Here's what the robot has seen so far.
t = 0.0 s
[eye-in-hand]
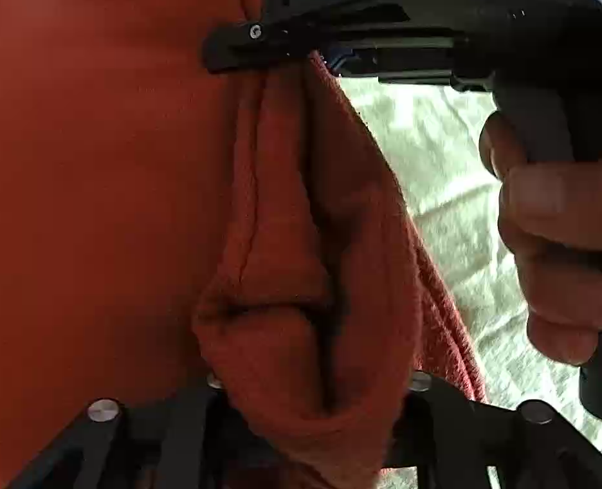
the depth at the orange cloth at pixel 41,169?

Maybe 12.3cm.

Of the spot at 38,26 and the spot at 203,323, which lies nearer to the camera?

The spot at 203,323 is nearer the lens.

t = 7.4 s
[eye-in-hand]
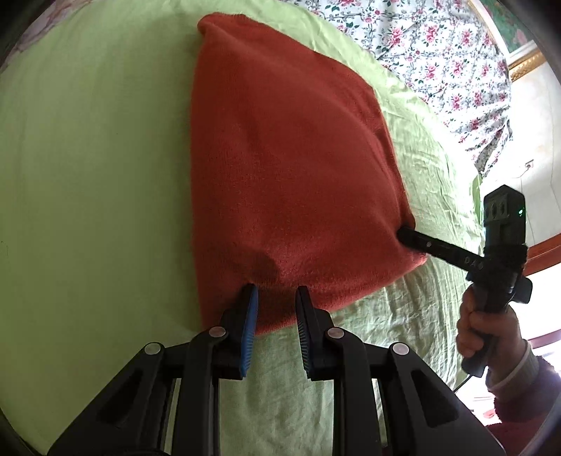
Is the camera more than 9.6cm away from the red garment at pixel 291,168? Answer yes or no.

Yes.

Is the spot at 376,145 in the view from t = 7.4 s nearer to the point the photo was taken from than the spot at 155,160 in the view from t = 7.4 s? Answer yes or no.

No.

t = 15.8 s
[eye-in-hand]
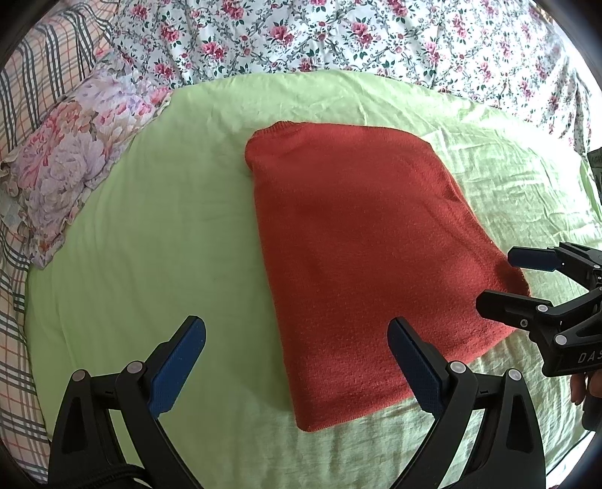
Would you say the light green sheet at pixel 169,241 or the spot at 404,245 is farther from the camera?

Farther: the light green sheet at pixel 169,241

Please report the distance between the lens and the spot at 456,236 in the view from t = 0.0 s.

Maybe 18.7cm.

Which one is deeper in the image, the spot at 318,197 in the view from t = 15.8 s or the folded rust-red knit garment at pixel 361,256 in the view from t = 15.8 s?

The spot at 318,197 in the view from t = 15.8 s, by depth.

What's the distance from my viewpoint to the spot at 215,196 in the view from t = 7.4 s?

Maybe 11.3cm.

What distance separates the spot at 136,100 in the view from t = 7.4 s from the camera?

12.3cm or so.

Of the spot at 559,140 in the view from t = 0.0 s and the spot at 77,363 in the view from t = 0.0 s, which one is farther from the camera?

I think the spot at 77,363 in the view from t = 0.0 s.

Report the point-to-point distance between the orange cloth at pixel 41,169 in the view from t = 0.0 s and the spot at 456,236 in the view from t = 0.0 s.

It's about 18.7cm.

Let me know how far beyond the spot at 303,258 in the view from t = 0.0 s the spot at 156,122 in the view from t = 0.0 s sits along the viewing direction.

That's about 2.1cm.

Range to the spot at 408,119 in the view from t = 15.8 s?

About 30.5cm.

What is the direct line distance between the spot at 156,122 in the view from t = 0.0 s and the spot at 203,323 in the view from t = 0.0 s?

Roughly 7.6cm.

